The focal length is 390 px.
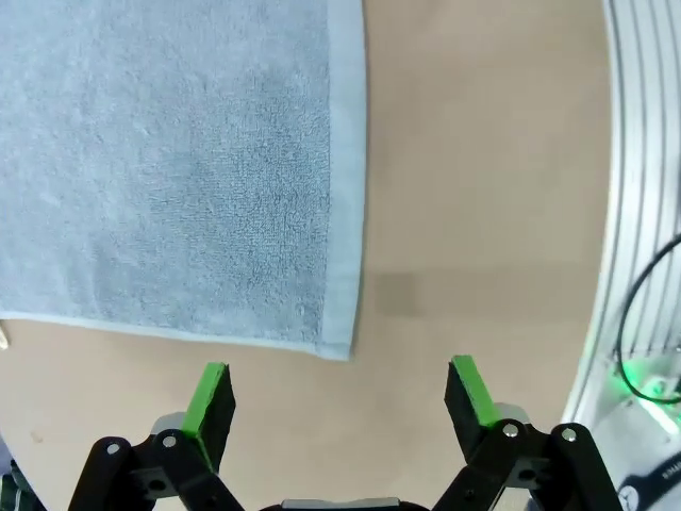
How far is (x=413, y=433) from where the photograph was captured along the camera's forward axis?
0.782ft

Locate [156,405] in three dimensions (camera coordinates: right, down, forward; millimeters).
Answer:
(-136, 106, 254)

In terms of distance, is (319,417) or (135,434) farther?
(135,434)

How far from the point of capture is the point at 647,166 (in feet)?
0.974

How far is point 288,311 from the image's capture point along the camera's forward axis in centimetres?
21.9

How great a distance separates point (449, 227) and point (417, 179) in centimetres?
3.0

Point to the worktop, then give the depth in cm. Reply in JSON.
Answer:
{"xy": [479, 213], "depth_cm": 19.3}

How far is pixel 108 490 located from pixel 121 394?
0.223m

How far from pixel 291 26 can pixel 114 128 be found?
0.121 m

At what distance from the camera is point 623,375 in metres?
0.343

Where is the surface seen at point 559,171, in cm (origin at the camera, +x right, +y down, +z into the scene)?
(11.9, -4.9, 18.2)

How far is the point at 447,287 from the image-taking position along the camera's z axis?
0.678 feet

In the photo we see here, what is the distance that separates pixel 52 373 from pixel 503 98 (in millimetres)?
391

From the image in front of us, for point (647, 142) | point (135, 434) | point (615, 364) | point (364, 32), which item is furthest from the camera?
point (615, 364)

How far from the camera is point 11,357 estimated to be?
10.52 inches

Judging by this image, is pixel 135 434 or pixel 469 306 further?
pixel 135 434

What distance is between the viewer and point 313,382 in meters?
0.232

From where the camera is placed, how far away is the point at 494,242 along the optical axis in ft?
0.645
